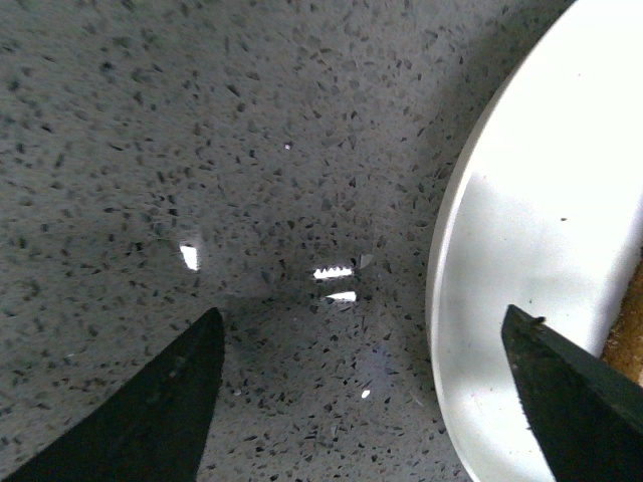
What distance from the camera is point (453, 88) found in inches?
4.00

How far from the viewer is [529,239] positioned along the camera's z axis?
11.3 cm

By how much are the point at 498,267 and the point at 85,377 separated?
0.11 m

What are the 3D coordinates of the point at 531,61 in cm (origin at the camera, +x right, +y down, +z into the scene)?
(4.7, -4.1, 8.8)

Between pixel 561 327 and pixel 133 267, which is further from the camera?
pixel 561 327

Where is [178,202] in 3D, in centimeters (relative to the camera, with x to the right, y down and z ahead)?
(-3.3, -1.0, 9.2)

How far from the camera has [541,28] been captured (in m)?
0.10

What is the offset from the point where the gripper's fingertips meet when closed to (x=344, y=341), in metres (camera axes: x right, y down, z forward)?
(-0.004, 0.007, 0.006)

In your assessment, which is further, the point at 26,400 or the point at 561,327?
the point at 561,327

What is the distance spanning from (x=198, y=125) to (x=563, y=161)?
9.7cm

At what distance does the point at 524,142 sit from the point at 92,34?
0.347ft

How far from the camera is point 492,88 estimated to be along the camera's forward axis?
0.341 feet

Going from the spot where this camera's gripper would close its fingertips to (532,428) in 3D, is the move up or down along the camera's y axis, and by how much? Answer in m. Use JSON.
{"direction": "down", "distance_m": 0.023}

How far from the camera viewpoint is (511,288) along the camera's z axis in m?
0.11

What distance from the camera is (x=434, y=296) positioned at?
9.4 centimetres

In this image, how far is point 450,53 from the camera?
100 mm

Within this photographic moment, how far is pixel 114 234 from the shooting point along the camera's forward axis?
91 mm

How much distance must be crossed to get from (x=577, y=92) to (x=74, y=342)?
142 millimetres

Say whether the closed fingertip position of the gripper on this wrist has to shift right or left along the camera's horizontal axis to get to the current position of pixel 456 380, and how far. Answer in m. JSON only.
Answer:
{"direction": "right", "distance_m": 0.028}

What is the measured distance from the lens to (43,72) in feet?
0.27

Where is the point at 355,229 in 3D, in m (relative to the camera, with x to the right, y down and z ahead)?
(0.009, -0.004, 0.103)

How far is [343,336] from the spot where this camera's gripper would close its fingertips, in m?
0.009
